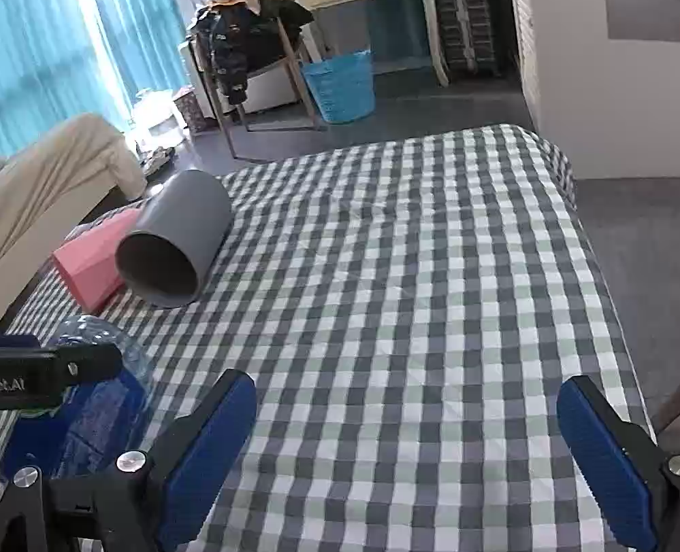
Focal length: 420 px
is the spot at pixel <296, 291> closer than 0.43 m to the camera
yes
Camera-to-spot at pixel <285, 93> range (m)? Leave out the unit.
2.462
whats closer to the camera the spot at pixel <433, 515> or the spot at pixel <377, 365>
spot at pixel <433, 515>
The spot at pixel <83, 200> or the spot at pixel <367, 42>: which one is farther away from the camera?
spot at pixel <367, 42>
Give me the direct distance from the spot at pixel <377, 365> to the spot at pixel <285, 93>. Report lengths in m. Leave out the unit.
2.572
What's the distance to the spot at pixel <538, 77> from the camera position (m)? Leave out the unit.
0.926
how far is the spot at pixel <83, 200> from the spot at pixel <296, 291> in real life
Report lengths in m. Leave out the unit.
1.572
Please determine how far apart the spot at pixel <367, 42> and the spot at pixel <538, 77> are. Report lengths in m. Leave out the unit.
1.778
